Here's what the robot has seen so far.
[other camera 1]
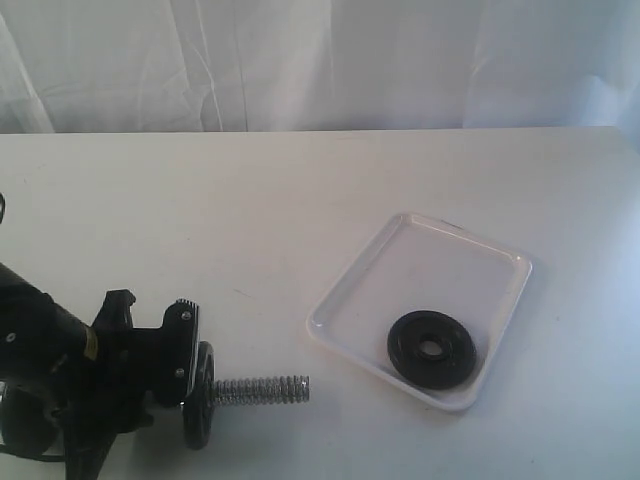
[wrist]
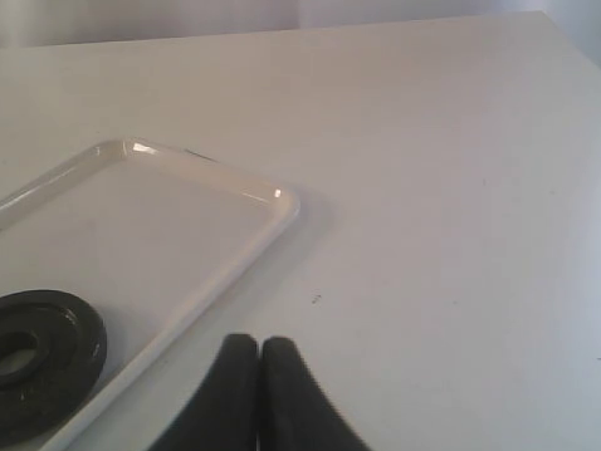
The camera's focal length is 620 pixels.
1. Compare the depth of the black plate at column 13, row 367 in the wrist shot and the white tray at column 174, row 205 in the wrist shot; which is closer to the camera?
the black plate
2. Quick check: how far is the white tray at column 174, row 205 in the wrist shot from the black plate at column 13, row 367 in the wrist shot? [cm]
17.0 cm
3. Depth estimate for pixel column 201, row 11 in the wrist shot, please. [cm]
72.3 cm
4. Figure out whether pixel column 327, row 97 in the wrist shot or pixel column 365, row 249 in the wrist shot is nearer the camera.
pixel column 365, row 249 in the wrist shot
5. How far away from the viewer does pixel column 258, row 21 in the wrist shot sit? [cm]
73.1 cm
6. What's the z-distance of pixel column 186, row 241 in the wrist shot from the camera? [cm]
42.4 cm
